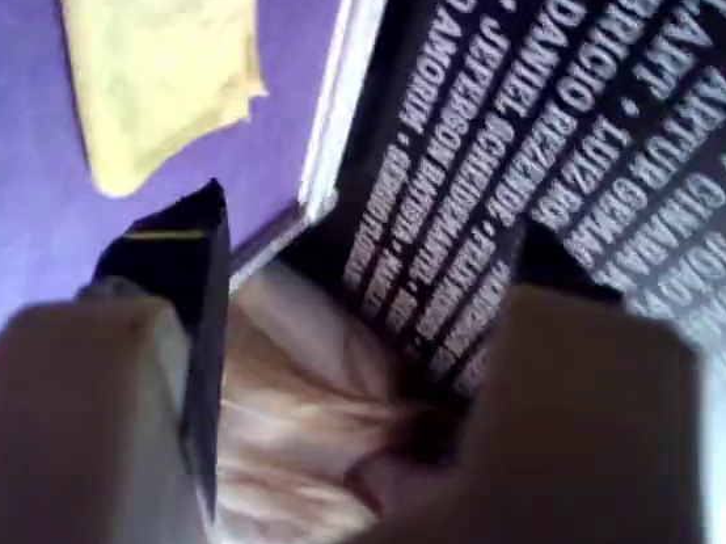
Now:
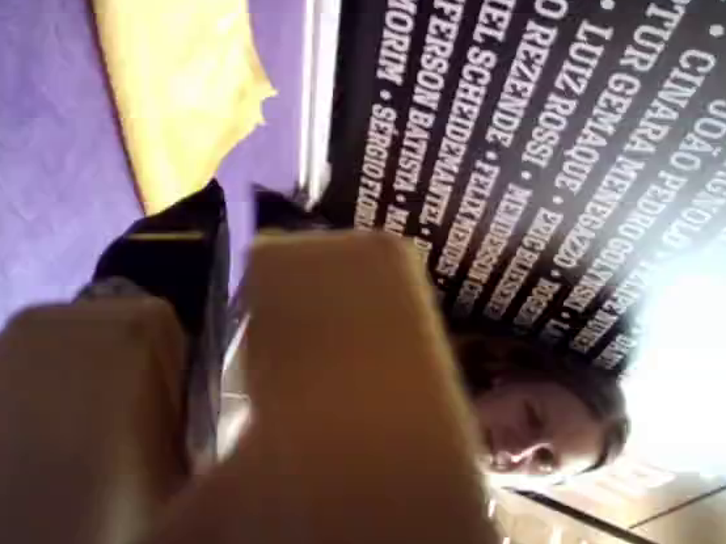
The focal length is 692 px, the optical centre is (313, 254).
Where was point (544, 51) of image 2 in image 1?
[561, 140]
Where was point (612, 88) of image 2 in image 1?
[618, 197]
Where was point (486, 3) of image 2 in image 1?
[516, 75]
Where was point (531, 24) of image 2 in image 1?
[555, 108]
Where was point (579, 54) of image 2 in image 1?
[593, 152]
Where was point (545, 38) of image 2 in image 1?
[565, 127]
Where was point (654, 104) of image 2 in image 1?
[656, 225]
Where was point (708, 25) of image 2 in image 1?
[724, 159]
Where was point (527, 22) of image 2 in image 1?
[551, 105]
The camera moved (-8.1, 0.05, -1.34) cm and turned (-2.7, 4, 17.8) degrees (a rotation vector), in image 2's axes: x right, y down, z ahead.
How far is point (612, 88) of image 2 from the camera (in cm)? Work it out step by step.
Same point in image 1: (618, 197)
Lens distortion: small
Corrected for the turn = (618, 197) rotated by (2.7, -4, -17.8) degrees = (529, 85)
Parallax in x = 529 - 612 = -83 px
Pixels from centre = 529 - 313 = 216 px
Depth = (focal length * move right - pixels from centre * move ahead) / parallax = (692 * (-8.1) - 216 * (-1.34)) / (-83) = (-5605.2 - (-289.44)) / (-83) = -5315.76 / (-83) = 64.0 cm
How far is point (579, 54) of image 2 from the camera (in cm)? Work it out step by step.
Same point in image 1: (593, 152)
Lens distortion: small
Corrected for the turn = (593, 152) rotated by (2.7, -4, -17.8) degrees = (493, 49)
Parallax in x = 493 - 579 = -86 px
Pixels from centre = 493 - 313 = 180 px
Depth = (focal length * move right - pixels from centre * move ahead) / parallax = (692 * (-8.1) - 180 * (-1.34)) / (-86) = (-5605.2 - (-241.2)) / (-86) = -5364 / (-86) = 62.4 cm
